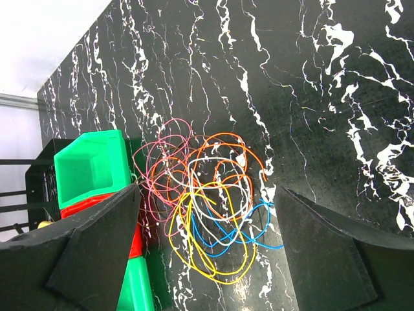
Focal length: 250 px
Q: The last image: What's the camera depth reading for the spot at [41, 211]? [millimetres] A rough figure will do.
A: 750 mm.
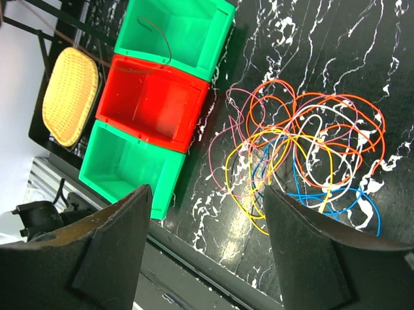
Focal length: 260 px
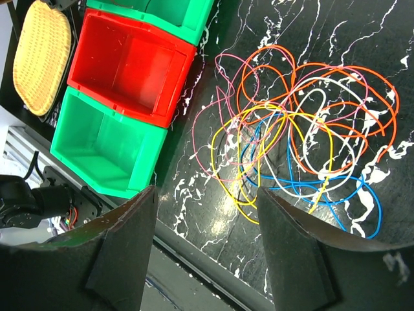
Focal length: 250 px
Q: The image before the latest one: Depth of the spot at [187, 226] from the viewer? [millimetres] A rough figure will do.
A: 443 mm.
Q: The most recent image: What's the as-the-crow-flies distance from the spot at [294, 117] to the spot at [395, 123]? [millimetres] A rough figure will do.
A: 102 mm.
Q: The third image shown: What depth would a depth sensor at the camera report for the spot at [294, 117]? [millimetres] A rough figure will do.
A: 302 mm.
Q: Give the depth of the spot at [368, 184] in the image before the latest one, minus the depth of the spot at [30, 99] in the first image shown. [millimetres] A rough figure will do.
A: -533 mm.
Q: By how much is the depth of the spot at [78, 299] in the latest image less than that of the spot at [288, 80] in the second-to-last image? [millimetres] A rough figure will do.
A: 306 mm.
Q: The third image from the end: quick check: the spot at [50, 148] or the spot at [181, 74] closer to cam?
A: The spot at [181, 74].
